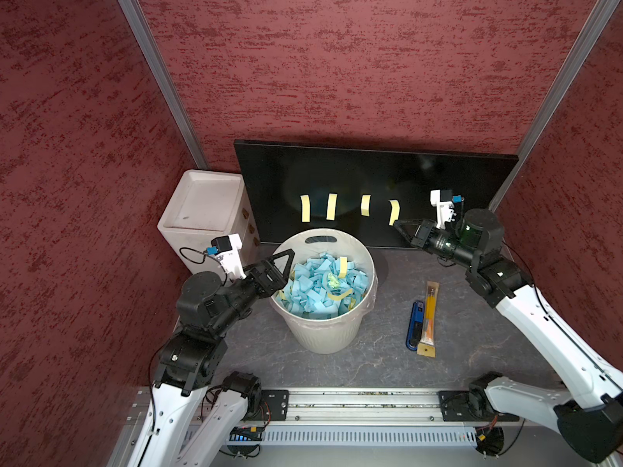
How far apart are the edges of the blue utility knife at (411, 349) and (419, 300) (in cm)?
15.0
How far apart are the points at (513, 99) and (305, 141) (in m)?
0.704
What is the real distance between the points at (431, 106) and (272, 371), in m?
0.955
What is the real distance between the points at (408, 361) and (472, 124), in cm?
80.8
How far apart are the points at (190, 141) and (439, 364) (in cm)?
109.7
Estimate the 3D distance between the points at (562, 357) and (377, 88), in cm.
80.8
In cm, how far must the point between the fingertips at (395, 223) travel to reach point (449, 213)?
12.5
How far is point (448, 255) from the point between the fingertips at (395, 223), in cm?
14.9
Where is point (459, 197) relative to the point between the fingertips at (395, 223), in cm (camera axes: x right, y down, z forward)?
12.8, -5.4, -6.3
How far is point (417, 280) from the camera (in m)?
1.007
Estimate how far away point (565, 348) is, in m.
0.428
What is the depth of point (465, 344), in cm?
87.0
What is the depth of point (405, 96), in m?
0.899
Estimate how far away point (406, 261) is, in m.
1.055
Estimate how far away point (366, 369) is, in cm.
81.5
